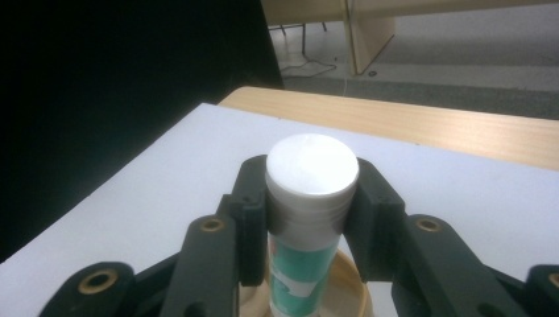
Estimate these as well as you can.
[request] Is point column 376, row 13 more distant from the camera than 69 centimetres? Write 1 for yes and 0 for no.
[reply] 1
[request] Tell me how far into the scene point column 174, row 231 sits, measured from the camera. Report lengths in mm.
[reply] 326 millimetres
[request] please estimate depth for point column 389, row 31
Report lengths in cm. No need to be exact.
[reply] 197 centimetres
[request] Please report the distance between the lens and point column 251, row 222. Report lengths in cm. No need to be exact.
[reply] 7 centimetres
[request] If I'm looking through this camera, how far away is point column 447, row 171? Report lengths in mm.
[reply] 281 millimetres
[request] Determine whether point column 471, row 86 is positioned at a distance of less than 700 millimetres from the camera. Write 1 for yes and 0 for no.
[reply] 0
